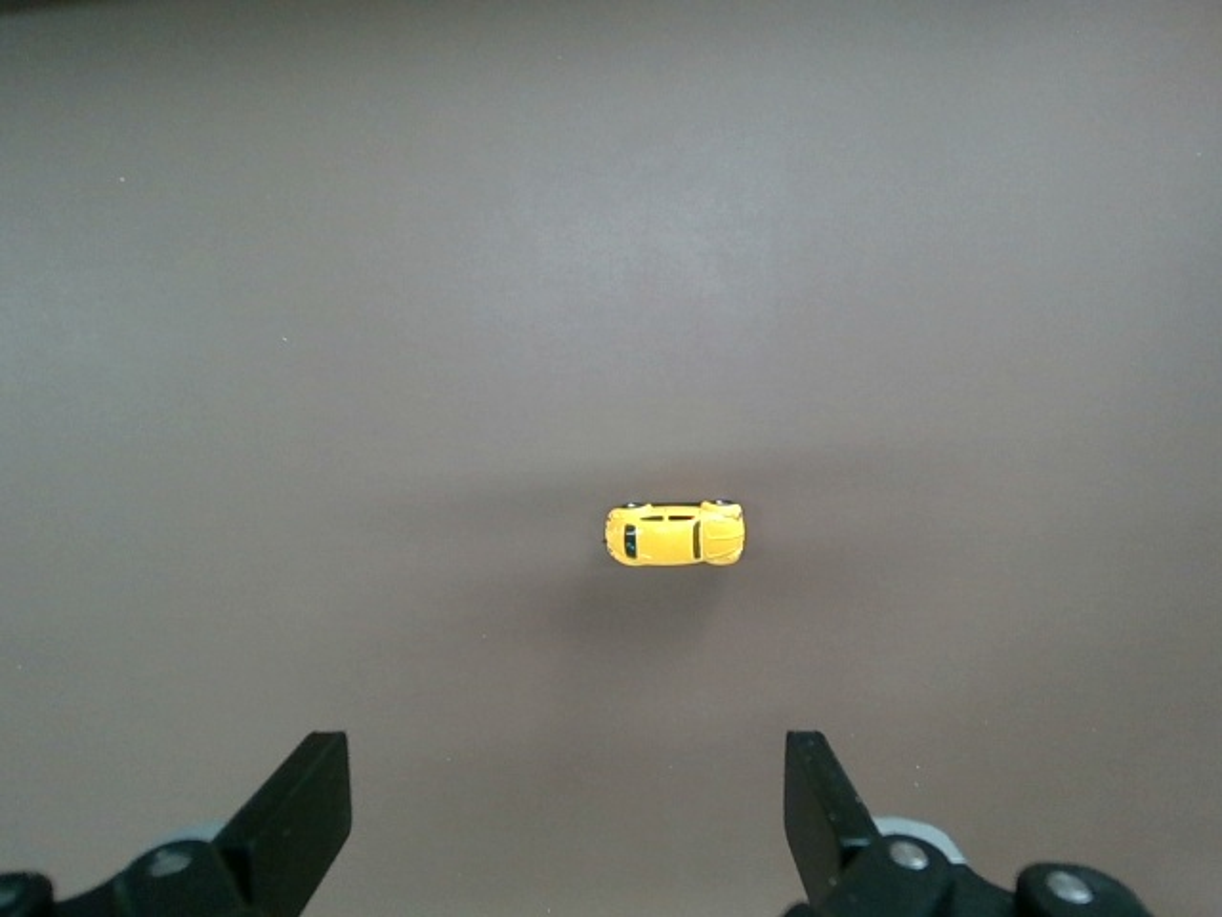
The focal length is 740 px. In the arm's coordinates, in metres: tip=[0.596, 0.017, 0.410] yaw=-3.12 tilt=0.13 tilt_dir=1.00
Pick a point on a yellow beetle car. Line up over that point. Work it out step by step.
Yellow beetle car: at (646, 533)
Where the gripper would land: (642, 441)
Gap right in the picture: about 0.003 m
Gap up in the picture: about -0.063 m
Picture right, in the arm's axes = (cos(yaw), sin(yaw)) = (cos(-3.12), sin(-3.12)) = (-1.000, -0.022)
Picture up, in the arm's axes = (-sin(yaw), cos(yaw)) = (0.022, -1.000)
Move = gap right * picture right + gap up * picture up = 0.003 * (-1.000, -0.022) + (-0.063) * (0.022, -1.000) = (-0.004, 0.063) m
New position = tip + move = (0.596, 0.017) + (-0.004, 0.063) = (0.592, 0.080) m
Distance to move = sqrt((-0.004)^2 + 0.063^2) = 0.063 m
Lined up already (within 0.02 m)? 0.063 >= 0.02, so no
